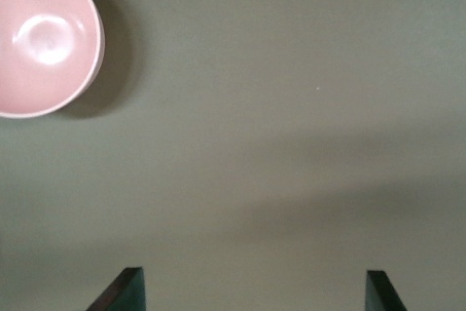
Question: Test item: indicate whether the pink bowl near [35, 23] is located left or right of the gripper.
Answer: left

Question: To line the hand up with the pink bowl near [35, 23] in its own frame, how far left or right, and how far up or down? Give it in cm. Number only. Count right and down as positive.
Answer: (-21.7, -14.7)

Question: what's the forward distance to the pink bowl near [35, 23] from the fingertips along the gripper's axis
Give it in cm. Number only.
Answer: 20.1

